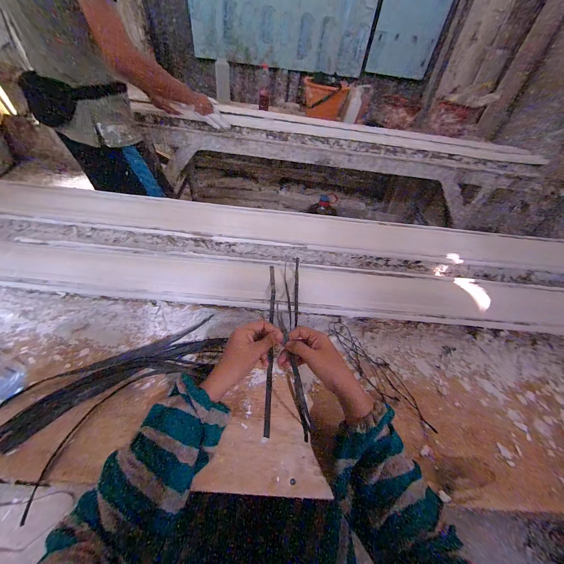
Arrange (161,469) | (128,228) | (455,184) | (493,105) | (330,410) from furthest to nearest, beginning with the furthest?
(493,105) → (455,184) → (128,228) → (330,410) → (161,469)

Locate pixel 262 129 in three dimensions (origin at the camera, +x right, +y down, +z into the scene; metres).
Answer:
(-0.097, -0.765, 1.229)

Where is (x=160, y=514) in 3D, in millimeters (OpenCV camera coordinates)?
(-142, 272, 287)

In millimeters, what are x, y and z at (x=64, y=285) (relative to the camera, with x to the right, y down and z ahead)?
(-408, 6, 459)

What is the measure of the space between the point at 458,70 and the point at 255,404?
2420mm

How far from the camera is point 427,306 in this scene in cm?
51.6

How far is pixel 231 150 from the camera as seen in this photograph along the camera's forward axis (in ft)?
4.428

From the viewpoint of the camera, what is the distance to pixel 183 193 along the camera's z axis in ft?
6.820

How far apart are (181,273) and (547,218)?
2.138 metres

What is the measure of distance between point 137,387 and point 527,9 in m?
2.727

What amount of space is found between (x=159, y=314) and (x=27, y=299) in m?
0.257

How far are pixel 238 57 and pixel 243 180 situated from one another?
2.900 feet

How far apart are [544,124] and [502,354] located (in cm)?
194.2

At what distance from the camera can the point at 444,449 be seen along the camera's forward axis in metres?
0.391

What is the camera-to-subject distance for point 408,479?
30.8 centimetres

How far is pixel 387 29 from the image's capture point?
1.678 metres

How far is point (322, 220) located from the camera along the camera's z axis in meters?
0.655

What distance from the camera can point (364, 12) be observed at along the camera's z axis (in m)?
1.580

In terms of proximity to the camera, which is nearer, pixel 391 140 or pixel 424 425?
pixel 424 425

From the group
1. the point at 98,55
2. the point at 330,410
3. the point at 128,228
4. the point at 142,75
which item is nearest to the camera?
the point at 330,410

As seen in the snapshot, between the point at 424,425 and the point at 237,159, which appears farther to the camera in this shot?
the point at 237,159

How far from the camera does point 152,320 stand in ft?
1.602
